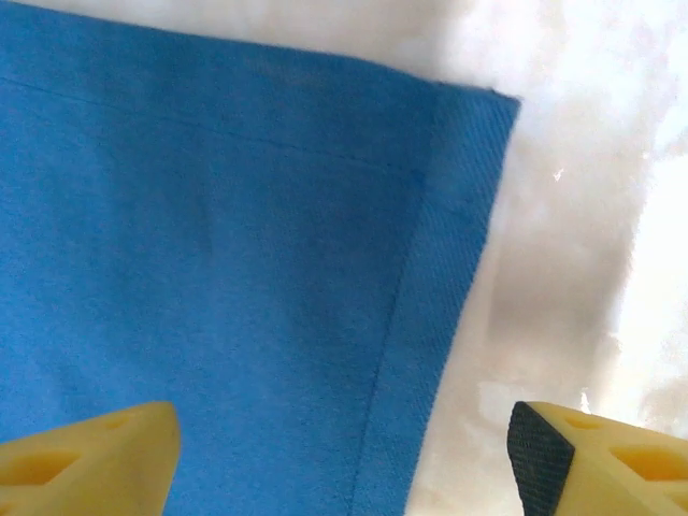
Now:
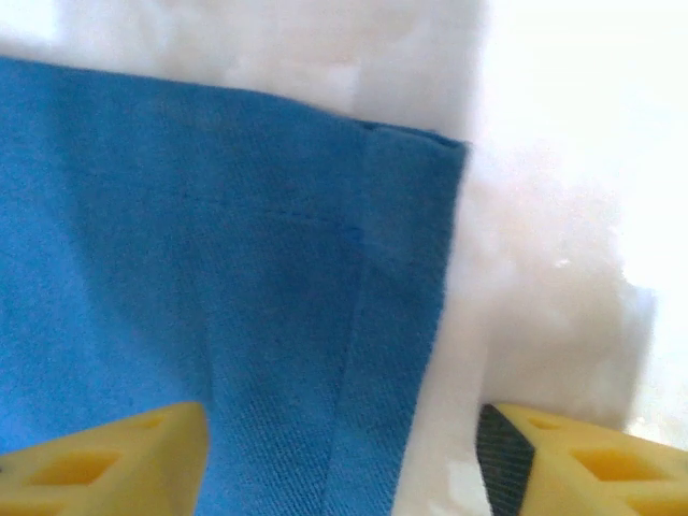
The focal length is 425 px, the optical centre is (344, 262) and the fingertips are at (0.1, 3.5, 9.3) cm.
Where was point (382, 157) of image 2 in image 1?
[447, 109]
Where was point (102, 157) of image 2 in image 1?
[198, 110]
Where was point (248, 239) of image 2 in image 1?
[321, 180]
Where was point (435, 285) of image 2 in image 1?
[482, 220]
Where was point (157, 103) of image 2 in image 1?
[253, 64]
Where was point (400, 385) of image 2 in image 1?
[445, 308]
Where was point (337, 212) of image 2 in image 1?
[402, 158]
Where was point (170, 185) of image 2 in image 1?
[260, 133]
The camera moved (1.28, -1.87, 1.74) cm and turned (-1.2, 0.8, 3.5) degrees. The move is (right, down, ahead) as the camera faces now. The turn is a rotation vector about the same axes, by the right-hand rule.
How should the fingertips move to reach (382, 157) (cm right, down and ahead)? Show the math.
Match in image 1: (447, 109)
Lens distortion: small
Without the rotation = (447, 109) rotated by (1.2, -0.8, -3.5) degrees = (432, 93)
Shift in y = 93 − 157 = -64 px
Pixels from centre = 93 − 262 = -169 px
Depth = (focal length × move down − pixels from centre × move ahead) / shift = (425 × (-1.87) − (-169) × 1.74) / (-64) = (-794.75 − (-294.06)) / (-64) = -500.69 / (-64) = 7.8 cm
Right of the camera = (x − centre x) × depth / focal length = (382 − 344) × 7.8 / 425 = 0.7 cm
Down from the camera = (y − centre y) × depth / focal length = (157 − 262) × 7.8 / 425 = -1.9 cm
Offset = (right, down, depth) − fingertips = (0.7, -1.9, 7.8) − (0.1, 3.5, 9.3) = (0.6, -5.4, -1.5) cm
Between the fingers? no
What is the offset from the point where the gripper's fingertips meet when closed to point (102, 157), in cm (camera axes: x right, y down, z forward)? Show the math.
Match in image 1: (198, 110)
Lens distortion: small
Without the rotation = (198, 110) rotated by (1.2, -0.8, -3.5) degrees = (181, 109)
Shift in x = 181 − 102 = 79 px
Pixels from centre = 181 − 344 = -163 px
Depth = (focal length × move right − pixels from centre × move ahead) / shift = (425 × 1.28 − (-163) × 1.74) / 79 = (544 − (-283.62)) / 79 = 827.62 / 79 = 10.5 cm
Right of the camera = (x − centre x) × depth / focal length = (102 − 344) × 10.5 / 425 = -6.0 cm
Down from the camera = (y − centre y) × depth / focal length = (157 − 262) × 10.5 / 425 = -2.6 cm
Offset = (right, down, depth) − fingertips = (-6.0, -2.6, 10.5) − (0.1, 3.5, 9.3) = (-6.1, -6.1, 1.2) cm
Between the fingers? no
